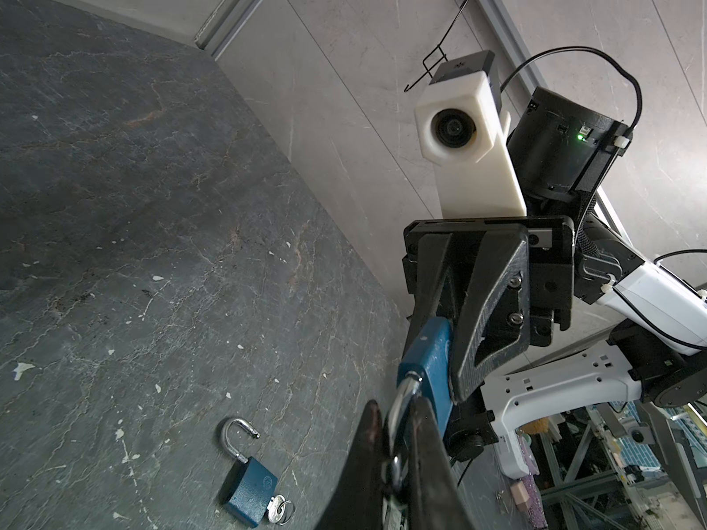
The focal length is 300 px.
Distance from the jaw tips to the blue padlock at (252,497) along the approach axis?
[a] 13.0 cm
[b] 8.1 cm
=> [b]
I need to line up with the blue padlock at (252,497). How far sideways?
[a] left: 12.5 cm
[b] right: 12.5 cm
=> [a]
In the wrist camera, up or down from the end effector centerline, how far is the blue padlock at (252,497)?
[a] down: 20.9 cm
[b] up: 20.9 cm
=> [a]
